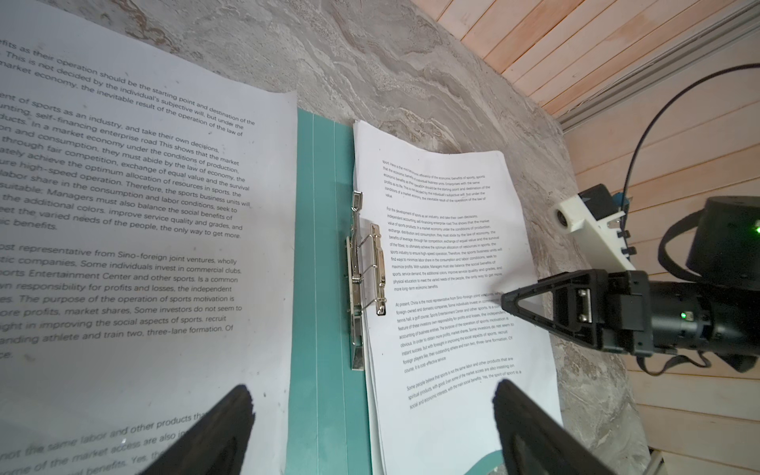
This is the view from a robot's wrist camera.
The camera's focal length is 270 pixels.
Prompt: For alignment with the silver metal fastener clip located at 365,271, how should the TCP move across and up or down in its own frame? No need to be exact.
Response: 4 mm left, 27 mm down

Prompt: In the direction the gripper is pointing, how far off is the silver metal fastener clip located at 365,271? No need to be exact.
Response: 120 mm

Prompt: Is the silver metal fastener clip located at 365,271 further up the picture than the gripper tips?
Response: yes

